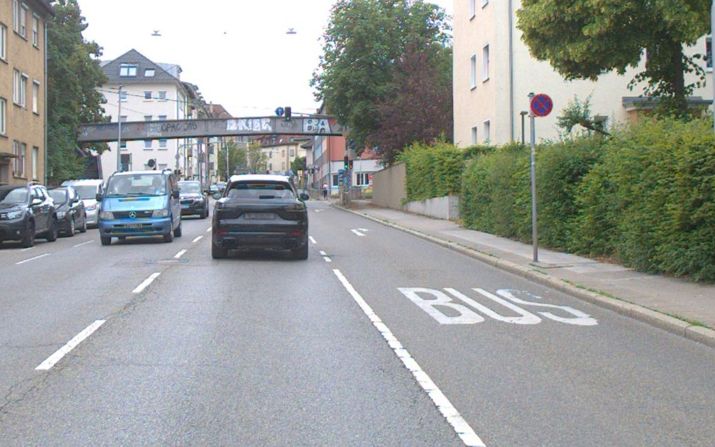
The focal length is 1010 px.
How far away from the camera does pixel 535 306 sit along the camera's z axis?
43.3 feet

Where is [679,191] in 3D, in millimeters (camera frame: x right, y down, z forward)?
(4626, -443, 14932)

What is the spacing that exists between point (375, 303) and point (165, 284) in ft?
12.4

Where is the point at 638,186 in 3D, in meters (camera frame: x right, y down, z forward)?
(4.42, -0.57, 16.34)

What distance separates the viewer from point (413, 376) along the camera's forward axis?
8.20m

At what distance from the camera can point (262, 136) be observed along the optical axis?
252ft

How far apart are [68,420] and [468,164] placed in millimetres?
25026

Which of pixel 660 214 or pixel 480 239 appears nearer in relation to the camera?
pixel 660 214

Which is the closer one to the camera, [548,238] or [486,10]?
[548,238]

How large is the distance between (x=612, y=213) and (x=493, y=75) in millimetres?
22817

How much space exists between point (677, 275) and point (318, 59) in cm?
5155

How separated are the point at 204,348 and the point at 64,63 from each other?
51459mm

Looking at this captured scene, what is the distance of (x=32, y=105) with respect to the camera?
144 feet

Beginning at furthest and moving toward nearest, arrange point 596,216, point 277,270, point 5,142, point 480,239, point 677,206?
point 5,142 → point 480,239 → point 596,216 → point 277,270 → point 677,206

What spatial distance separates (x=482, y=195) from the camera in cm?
2907

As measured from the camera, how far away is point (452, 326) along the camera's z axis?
11.2m

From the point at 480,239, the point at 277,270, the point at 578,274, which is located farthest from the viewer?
the point at 480,239

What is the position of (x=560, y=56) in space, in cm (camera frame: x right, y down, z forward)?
(479, -377, 2420)

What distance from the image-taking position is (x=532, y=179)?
2274 cm

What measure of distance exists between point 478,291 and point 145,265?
725 cm

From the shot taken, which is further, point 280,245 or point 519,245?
point 519,245

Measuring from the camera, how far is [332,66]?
64656 mm

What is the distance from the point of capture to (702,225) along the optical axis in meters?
14.6
